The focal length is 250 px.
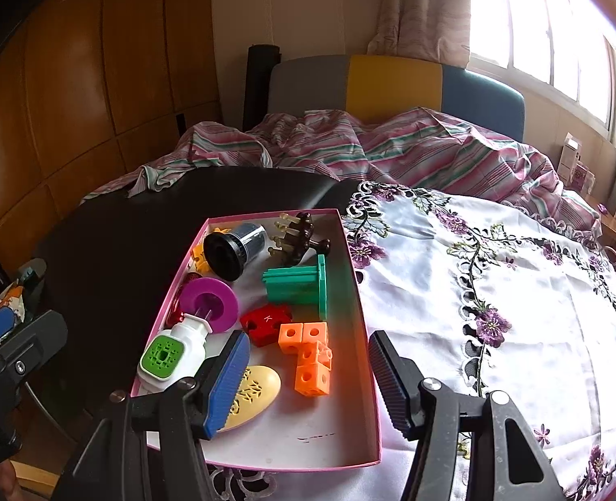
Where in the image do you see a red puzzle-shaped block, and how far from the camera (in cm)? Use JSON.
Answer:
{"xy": [265, 321], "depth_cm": 21.2}

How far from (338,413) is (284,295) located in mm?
116

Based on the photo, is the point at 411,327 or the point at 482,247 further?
the point at 482,247

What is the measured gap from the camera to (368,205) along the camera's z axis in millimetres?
406

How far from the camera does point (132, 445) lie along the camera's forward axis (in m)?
0.042

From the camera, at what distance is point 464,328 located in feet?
0.711

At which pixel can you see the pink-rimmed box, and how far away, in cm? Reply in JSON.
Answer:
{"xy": [352, 376], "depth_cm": 18.1}

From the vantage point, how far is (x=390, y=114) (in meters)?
0.817

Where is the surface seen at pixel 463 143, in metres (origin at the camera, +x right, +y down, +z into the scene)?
(0.408, -0.291, 0.523)

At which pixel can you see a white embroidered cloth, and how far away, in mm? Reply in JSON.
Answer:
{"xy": [496, 292], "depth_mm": 253}

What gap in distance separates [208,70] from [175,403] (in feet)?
5.465

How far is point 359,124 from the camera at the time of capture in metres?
0.823

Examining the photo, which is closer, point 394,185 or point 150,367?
point 150,367

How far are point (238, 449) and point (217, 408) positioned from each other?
0.381 feet

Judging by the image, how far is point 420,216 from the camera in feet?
1.265

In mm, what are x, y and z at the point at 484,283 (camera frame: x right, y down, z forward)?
(232, 39, 266)

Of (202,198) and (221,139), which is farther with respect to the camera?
(221,139)

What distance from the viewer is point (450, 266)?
11.51 inches

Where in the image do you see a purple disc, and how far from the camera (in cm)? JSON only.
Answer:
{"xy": [210, 301], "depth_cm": 21.4}

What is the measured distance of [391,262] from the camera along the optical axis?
29.8cm

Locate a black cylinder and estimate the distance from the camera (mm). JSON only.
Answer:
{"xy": [232, 250], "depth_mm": 247}

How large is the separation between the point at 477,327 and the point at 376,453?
0.595 feet
